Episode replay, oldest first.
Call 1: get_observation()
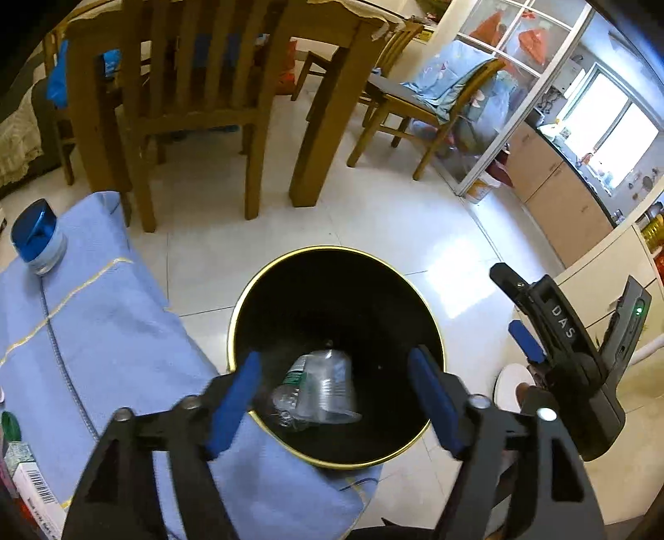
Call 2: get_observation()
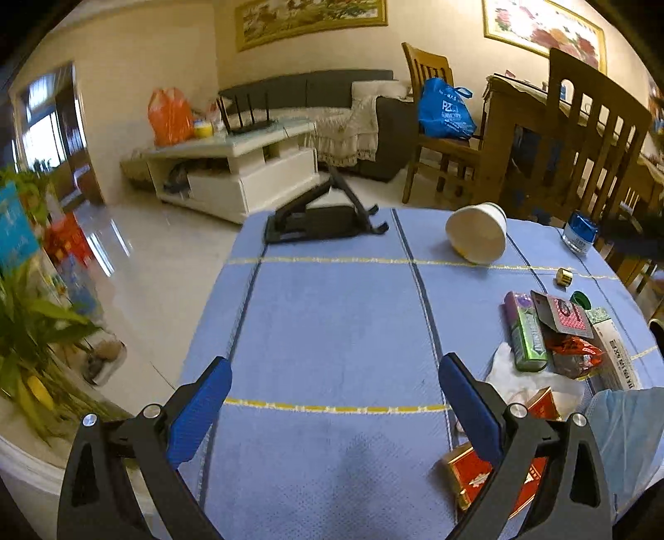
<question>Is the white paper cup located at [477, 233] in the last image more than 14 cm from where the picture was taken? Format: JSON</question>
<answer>{"result": true}</answer>
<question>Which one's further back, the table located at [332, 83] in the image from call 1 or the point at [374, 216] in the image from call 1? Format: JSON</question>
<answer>{"result": "point at [374, 216] in the image from call 1"}</answer>
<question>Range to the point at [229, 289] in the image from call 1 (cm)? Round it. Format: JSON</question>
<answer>{"result_cm": 67}</answer>
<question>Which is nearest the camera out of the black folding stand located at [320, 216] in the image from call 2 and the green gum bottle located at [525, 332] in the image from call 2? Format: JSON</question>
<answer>{"result": "green gum bottle"}</answer>
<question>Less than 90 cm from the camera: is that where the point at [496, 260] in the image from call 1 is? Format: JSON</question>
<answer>{"result": false}</answer>
